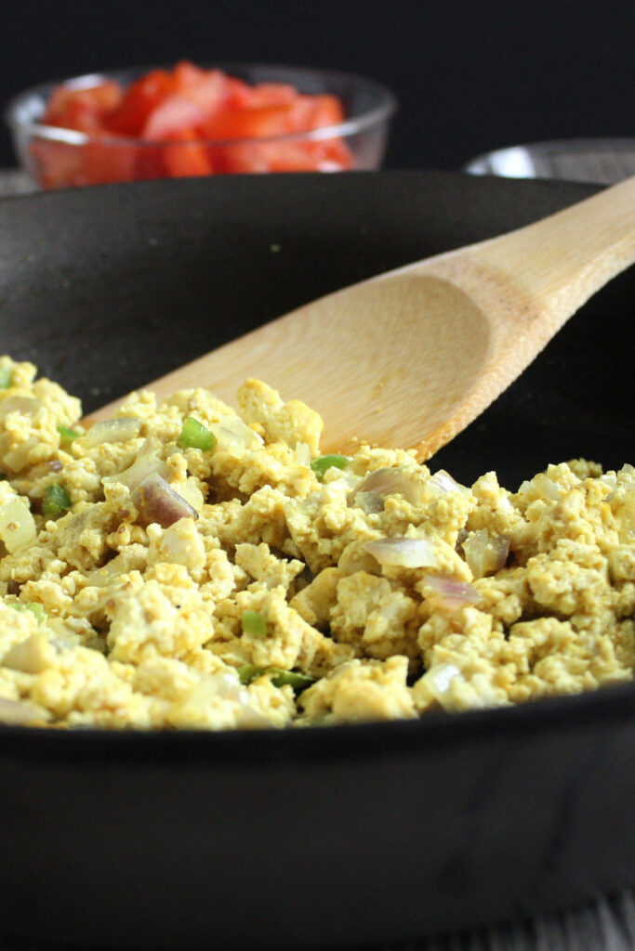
camera to the red onion piece @ (403, 552) distance pls
=> 32.4 cm
Given the chopped green pepper piece @ (275, 676) and the diced tomato @ (186, 129), return the one farther from the camera.
=> The diced tomato
What's the as-the-crow-flies distance from the chopped green pepper piece @ (275, 676) to the diced onion piece @ (222, 694)?
=> 2.4 cm
What's the z-distance of the diced onion piece @ (222, 694) from the camera?
=> 29.4 cm
